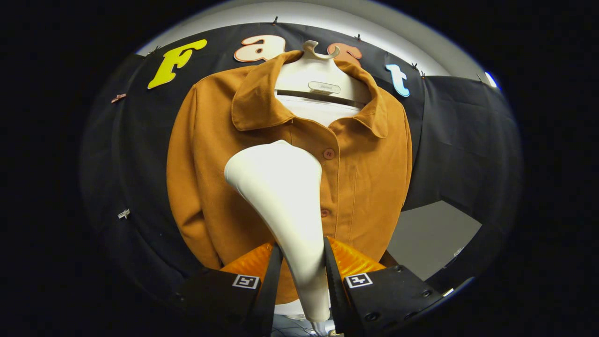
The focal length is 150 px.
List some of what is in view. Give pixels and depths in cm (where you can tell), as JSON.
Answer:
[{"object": "white hanger", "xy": [320, 75]}, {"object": "white garment steamer", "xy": [281, 187]}, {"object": "white wall strip", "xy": [327, 14]}, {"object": "brown-orange buttoned jacket", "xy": [369, 187], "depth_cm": 23.0}]

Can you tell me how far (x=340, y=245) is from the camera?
0.379 feet

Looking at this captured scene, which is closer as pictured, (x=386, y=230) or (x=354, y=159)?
(x=354, y=159)

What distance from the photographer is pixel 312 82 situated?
0.18 m

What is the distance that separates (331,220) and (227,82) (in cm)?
27.4

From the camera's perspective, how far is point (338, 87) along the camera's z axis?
188 mm

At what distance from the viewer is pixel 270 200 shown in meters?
0.11

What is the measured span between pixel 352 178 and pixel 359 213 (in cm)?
7.2

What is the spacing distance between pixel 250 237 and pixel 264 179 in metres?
0.13

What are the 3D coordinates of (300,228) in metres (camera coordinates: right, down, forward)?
(-0.002, 0.047, 0.111)

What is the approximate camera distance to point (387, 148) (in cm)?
22.5

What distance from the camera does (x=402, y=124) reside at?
0.23 meters

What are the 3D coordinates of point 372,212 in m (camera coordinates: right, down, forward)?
(0.122, 0.077, 0.243)

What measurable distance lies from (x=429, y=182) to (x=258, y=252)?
4.011ft

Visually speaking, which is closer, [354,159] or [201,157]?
[201,157]

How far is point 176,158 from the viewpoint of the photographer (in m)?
0.15

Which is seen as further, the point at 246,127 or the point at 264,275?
the point at 246,127

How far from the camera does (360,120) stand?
19.0cm
